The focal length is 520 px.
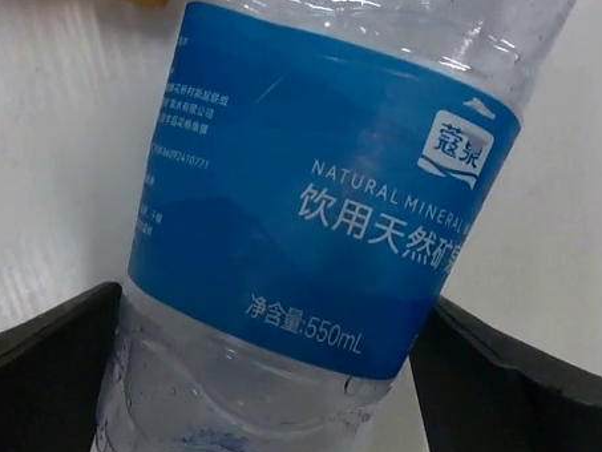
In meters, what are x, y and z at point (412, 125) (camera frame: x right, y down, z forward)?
(0.021, -0.019, 0.100)

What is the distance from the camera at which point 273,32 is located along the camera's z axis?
0.099 metres

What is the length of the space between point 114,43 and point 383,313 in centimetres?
9.6

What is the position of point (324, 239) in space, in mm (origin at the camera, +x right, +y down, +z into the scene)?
(5, 3, 102)

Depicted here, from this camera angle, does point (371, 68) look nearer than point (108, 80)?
Yes

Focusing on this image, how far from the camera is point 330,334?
10.8 centimetres

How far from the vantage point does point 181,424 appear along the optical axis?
0.381 ft

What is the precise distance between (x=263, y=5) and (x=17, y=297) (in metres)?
0.105

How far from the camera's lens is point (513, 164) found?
0.529 feet

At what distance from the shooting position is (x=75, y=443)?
0.115 metres

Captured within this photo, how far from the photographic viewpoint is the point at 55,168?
138mm

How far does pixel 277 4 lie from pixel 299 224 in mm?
43

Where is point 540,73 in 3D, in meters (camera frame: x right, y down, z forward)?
(0.070, -0.045, 0.155)

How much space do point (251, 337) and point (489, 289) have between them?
9.5cm

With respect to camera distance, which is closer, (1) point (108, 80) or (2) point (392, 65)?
(2) point (392, 65)

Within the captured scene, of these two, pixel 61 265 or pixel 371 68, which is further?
pixel 61 265

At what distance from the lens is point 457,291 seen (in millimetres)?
168

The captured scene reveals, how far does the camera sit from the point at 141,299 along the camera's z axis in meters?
0.115

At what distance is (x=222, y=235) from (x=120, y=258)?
0.183 feet

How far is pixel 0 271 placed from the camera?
14.1 cm

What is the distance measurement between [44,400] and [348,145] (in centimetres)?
7.7
